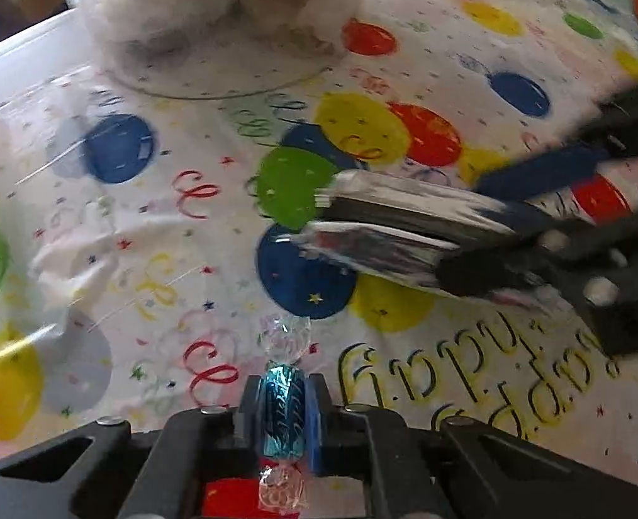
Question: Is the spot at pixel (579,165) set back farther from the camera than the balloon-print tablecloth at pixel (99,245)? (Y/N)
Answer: N

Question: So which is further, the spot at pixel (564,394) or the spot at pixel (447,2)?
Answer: spot at pixel (447,2)

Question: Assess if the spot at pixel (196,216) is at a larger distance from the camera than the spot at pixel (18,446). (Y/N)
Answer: Y

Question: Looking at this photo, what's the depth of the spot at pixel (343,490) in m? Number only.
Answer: 0.148

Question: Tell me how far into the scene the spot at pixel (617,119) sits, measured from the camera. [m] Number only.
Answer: 0.135

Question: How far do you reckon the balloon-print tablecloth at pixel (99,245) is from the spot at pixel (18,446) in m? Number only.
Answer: 0.095

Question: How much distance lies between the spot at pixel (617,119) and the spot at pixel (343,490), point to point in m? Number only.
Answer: 0.159

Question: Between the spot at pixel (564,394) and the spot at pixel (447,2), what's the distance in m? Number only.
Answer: 0.309

